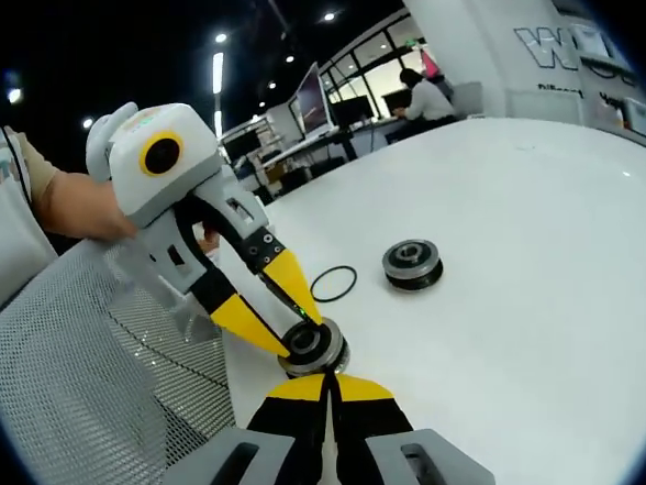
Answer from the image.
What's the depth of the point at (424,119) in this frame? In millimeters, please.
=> Estimated at 1763 mm.
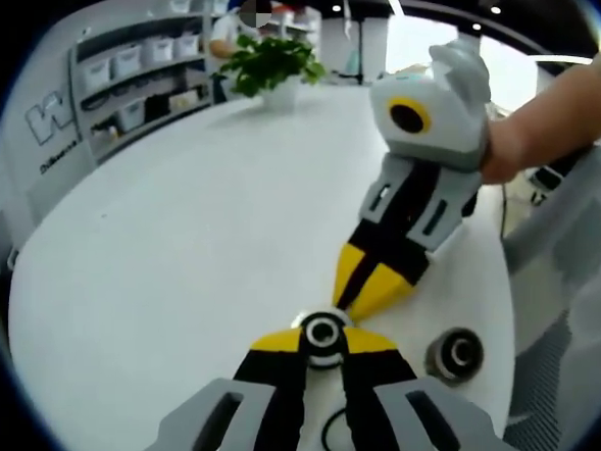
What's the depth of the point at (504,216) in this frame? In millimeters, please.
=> Estimated at 195 mm.
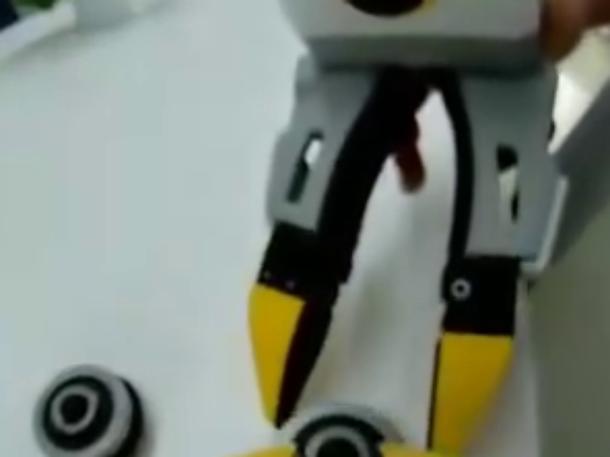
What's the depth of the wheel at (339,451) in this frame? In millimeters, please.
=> Estimated at 123 mm.
